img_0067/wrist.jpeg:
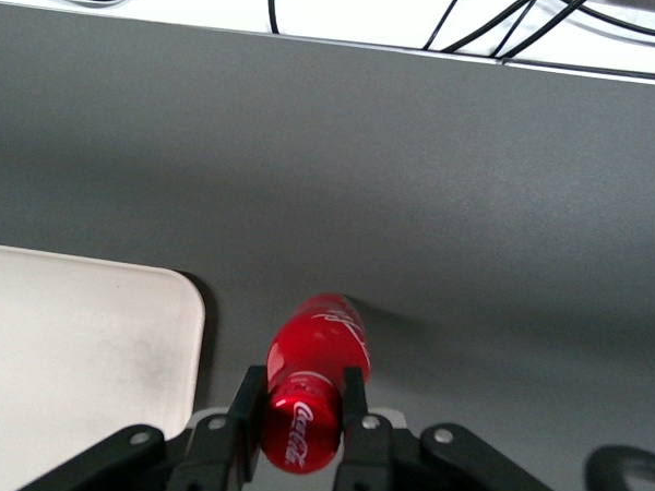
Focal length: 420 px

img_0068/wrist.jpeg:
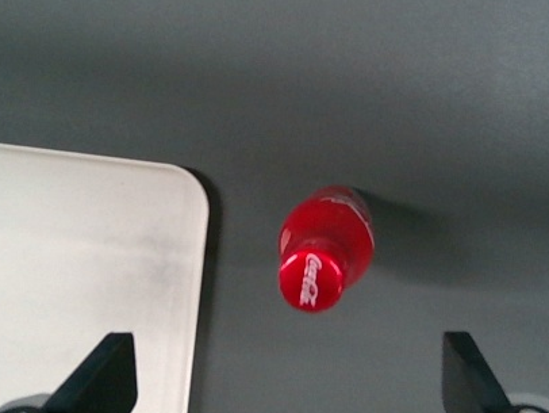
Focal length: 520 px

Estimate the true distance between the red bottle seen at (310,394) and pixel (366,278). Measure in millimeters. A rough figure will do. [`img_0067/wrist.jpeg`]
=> 184 millimetres
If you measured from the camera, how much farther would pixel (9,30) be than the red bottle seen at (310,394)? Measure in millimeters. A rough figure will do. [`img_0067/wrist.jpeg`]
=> 187 millimetres
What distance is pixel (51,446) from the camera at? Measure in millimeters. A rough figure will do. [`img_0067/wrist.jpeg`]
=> 316 millimetres
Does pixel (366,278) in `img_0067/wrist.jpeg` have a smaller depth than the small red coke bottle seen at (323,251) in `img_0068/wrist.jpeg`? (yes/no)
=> no
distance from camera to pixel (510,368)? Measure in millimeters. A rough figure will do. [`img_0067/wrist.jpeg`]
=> 310 millimetres
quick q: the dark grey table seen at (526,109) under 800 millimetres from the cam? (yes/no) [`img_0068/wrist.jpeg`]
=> yes
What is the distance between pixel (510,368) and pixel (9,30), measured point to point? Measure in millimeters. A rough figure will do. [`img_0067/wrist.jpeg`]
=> 460 millimetres
